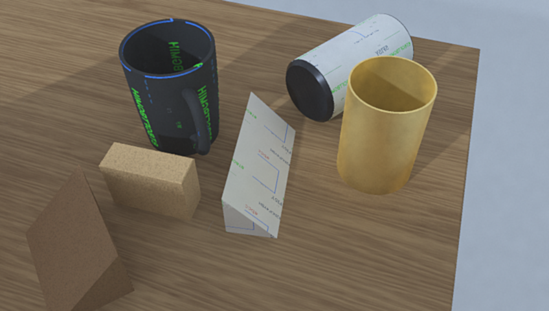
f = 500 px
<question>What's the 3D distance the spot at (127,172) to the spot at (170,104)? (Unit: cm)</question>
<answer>7</answer>
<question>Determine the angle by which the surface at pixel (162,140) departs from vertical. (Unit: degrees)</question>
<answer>5</answer>
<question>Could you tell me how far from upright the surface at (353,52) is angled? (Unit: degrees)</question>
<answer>69</answer>
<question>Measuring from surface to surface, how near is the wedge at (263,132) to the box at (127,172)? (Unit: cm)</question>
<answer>3</answer>
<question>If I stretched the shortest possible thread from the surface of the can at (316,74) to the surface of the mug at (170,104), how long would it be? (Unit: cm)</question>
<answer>7</answer>
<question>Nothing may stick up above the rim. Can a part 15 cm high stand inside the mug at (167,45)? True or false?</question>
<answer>false</answer>
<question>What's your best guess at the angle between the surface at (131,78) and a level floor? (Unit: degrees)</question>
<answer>88</answer>
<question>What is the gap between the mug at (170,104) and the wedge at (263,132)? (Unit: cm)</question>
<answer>2</answer>
